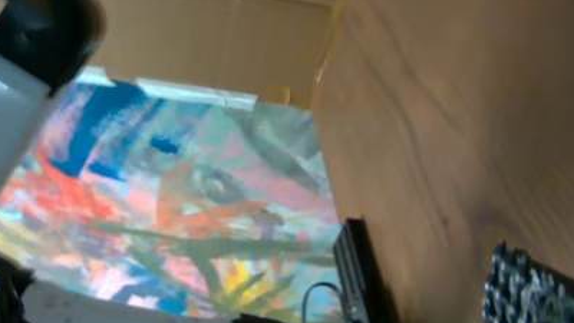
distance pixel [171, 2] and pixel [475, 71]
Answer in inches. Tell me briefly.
Just about 20.8 in.
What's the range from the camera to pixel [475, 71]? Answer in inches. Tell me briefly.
Around 16.5 in.
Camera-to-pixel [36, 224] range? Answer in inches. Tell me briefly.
Depth: 43.1 in.
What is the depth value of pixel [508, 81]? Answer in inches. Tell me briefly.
I'd estimate 14.8 in.
